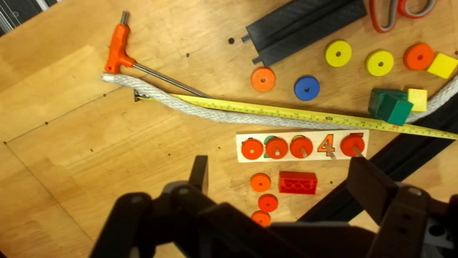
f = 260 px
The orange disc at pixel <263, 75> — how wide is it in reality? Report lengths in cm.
3.7
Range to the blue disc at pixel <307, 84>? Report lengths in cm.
40.1
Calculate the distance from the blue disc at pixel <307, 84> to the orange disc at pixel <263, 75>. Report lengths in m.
0.070
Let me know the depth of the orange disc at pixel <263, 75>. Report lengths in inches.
15.8
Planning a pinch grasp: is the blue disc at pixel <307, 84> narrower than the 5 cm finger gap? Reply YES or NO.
YES
